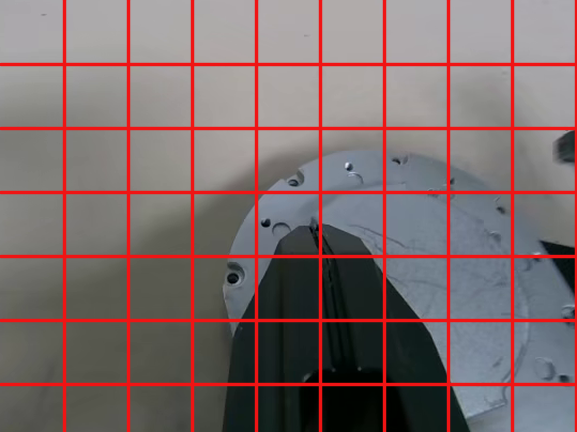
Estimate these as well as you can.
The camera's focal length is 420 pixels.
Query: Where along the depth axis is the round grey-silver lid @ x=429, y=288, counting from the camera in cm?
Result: about 10.4 centimetres
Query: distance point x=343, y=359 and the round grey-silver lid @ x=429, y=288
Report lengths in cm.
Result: about 5.3 centimetres
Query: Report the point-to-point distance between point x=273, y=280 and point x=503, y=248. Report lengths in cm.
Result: about 7.2 centimetres
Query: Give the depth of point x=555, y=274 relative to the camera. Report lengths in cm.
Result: about 11.1 centimetres
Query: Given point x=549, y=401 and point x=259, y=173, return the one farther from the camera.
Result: point x=259, y=173
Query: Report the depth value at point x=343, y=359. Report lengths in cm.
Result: about 5.9 centimetres
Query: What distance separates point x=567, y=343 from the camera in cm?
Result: about 10.1 centimetres
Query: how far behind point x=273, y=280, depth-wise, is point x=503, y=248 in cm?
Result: about 4.0 centimetres
